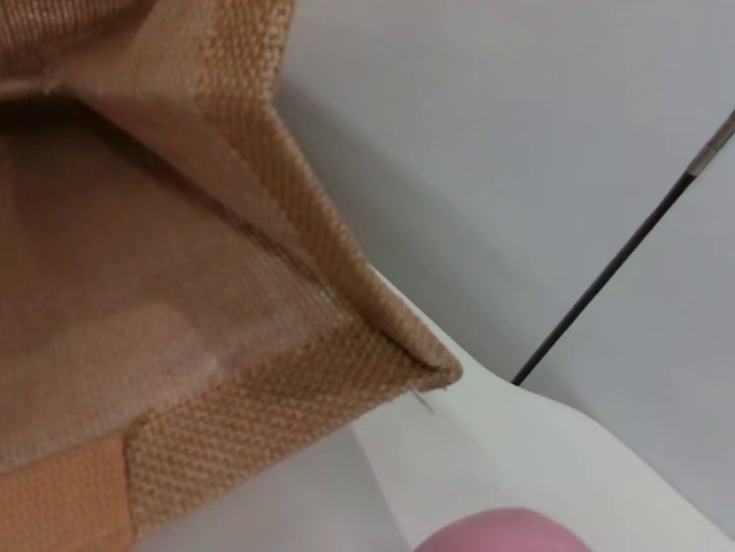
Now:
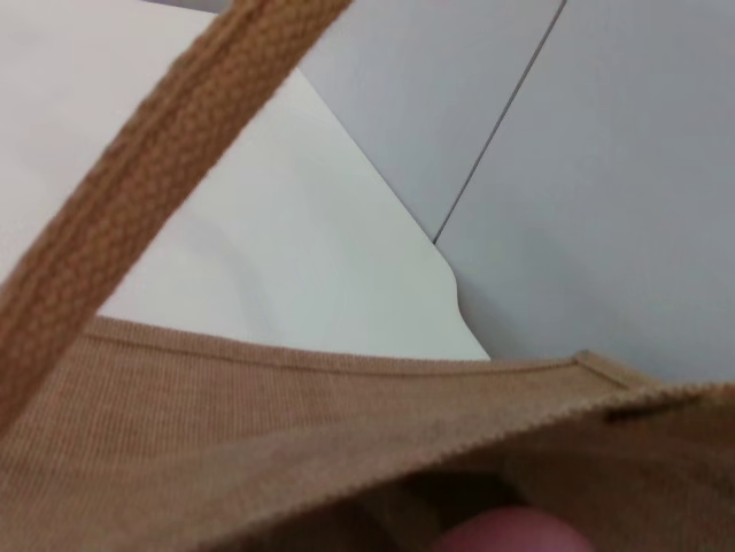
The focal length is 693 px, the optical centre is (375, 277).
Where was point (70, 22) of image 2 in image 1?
out of view
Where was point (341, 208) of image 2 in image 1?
out of view
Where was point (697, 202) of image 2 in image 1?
out of view
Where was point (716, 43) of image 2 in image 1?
out of view
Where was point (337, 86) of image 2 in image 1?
out of view
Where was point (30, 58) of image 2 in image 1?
out of view
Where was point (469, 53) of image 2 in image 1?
out of view
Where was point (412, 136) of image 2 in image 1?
out of view
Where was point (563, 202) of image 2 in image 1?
out of view
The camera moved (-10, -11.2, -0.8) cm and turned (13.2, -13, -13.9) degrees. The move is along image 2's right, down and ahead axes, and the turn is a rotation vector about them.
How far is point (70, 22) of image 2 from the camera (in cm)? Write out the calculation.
Match in image 1: out of view, so can't triangulate
Estimated depth ≈ 57.6 cm
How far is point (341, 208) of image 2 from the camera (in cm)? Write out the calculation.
Match in image 1: out of view, so can't triangulate
Estimated depth ≈ 52.2 cm
